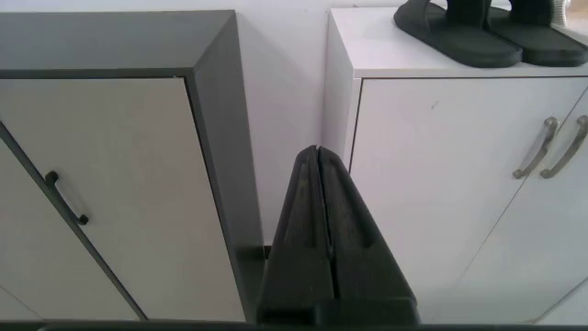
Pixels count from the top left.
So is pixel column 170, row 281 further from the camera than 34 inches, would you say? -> No.
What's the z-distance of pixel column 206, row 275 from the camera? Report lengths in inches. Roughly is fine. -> 24
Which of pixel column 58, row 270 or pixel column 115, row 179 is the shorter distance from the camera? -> pixel column 115, row 179
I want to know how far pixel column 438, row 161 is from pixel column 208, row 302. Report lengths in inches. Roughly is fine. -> 22
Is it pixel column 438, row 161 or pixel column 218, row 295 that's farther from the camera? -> pixel column 218, row 295
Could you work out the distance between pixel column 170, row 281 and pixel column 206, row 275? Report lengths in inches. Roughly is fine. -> 3
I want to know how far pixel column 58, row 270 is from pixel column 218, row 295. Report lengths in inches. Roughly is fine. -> 12
